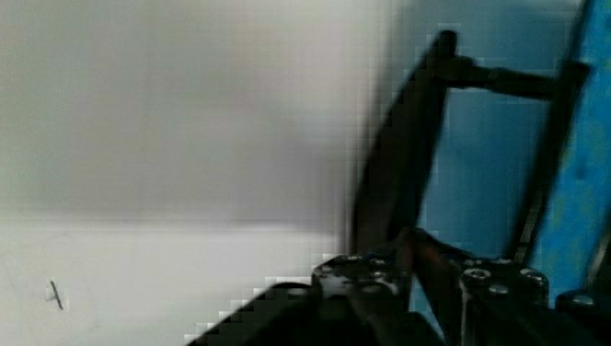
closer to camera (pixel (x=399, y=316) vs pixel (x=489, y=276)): Pixel (x=399, y=316).
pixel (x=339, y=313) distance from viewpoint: 4.0 inches.
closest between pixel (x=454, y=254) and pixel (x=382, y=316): Pixel (x=382, y=316).
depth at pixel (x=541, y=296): 4.4 inches.
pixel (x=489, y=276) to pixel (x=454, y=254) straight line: 0.8 inches.
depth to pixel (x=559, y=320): 3.5 inches.
